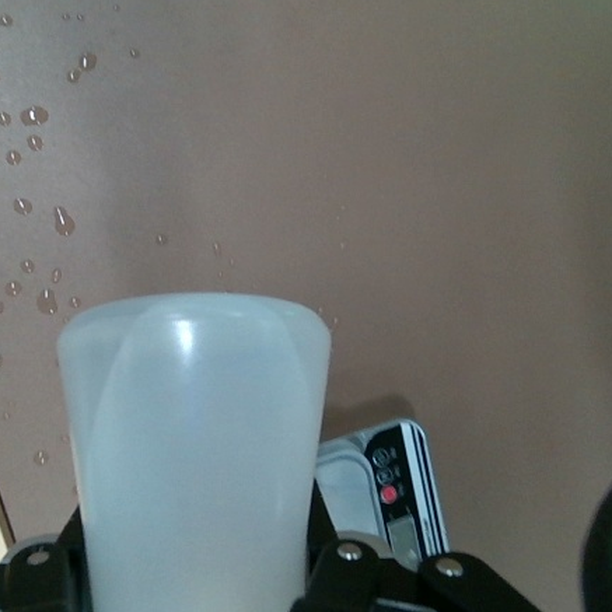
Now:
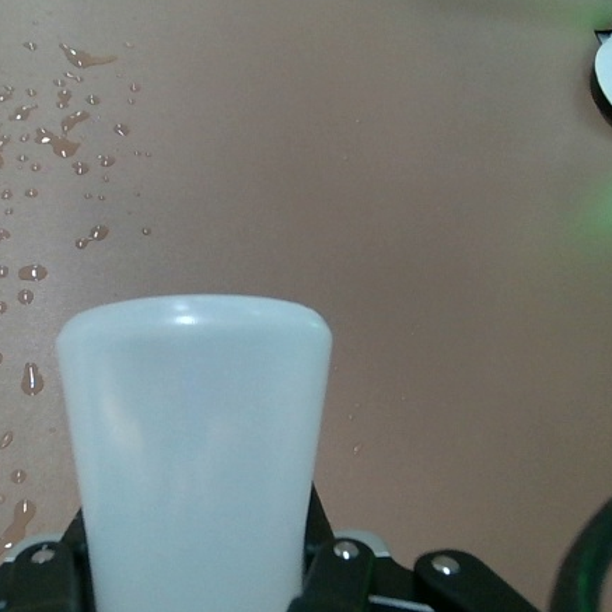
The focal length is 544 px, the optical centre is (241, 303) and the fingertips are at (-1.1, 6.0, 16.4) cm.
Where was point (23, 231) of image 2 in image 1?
[11, 70]
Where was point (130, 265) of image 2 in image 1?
[128, 96]
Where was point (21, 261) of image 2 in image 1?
[19, 104]
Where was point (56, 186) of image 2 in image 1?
[30, 9]
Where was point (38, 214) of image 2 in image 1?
[21, 47]
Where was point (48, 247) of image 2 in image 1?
[41, 84]
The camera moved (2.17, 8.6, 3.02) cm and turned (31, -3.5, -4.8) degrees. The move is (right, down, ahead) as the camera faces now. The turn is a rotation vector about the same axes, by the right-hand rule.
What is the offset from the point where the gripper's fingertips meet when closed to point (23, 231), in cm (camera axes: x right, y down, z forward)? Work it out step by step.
In image 1: (11, 70)
Lens distortion: small
Without the rotation = (11, 70) rotated by (-31, 3.5, 4.8) degrees = (72, 364)
Disparity in y = 364 − 231 = 133 px
Pixels from centre = 364 − 303 = 61 px
Depth = (focal length × move down − pixels from centre × move ahead) ÷ disparity = (544 × 8.6 − 61 × 3.02) ÷ 133 = (4678.4 − 184.22) ÷ 133 = 4494.18 ÷ 133 = 33.8 cm
Right of the camera ≈ -13.7 cm
Down from the camera ≈ -4.5 cm
From the fingertips = (right, down, depth) − fingertips = (-13.7, -4.5, 33.8) − (-1.1, 6.0, 16.4) = (-12.6, -10.5, 17.4) cm
Would closing now pinch that exact spot? no
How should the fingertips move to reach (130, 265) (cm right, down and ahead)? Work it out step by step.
In image 1: (128, 96)
Lens distortion: small
Without the rotation = (128, 96) rotated by (-31, 3.5, 4.8) degrees = (173, 394)
Disparity in y = 394 − 265 = 129 px
Pixels from centre = 394 − 303 = 91 px
Depth = (focal length × move down − pixels from centre × move ahead) ÷ disparity = (544 × 8.6 − 91 × 3.02) ÷ 129 = (4678.4 − 274.82) ÷ 129 = 4403.58 ÷ 129 = 34.1 cm
Right of the camera = (x − centre x) × depth ÷ focal length = (130 − 241) × 34.1 ÷ 544 = -7.0 cm
Down from the camera = (y − centre y) × depth ÷ focal length = (265 − 303) × 34.1 ÷ 544 = -2.4 cm
From the fingertips = (right, down, depth) − fingertips = (-7.0, -2.4, 34.1) − (-1.1, 6.0, 16.4) = (-5.9, -8.4, 17.7) cm
Would closing now pinch that exact spot? no
